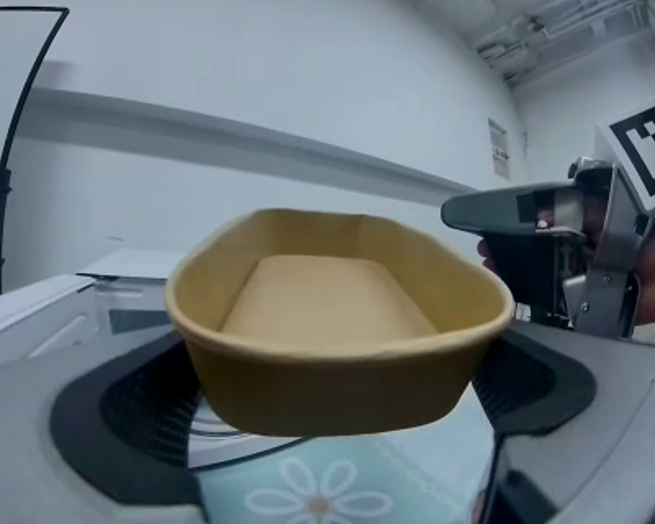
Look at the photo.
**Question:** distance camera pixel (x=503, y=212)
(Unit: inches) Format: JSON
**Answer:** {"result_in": 6.0}

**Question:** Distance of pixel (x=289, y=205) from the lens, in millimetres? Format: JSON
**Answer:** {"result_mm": 1108}

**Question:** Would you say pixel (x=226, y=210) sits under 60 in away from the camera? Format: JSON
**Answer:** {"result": true}

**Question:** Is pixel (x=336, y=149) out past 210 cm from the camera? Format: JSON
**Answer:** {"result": false}

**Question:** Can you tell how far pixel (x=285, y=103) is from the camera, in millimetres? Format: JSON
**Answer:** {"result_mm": 903}

